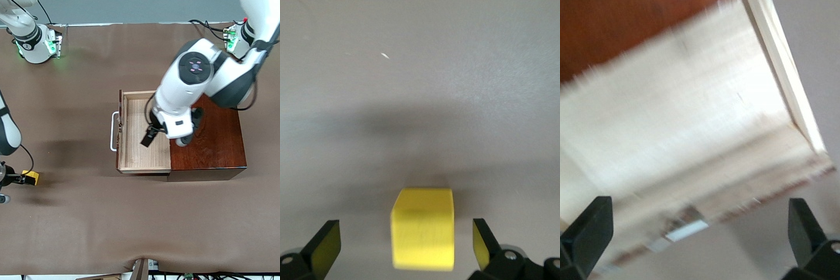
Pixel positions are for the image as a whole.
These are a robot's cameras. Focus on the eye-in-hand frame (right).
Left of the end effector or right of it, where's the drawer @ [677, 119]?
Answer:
Going by the photo, left.
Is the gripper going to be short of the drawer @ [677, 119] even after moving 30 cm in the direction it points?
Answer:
No
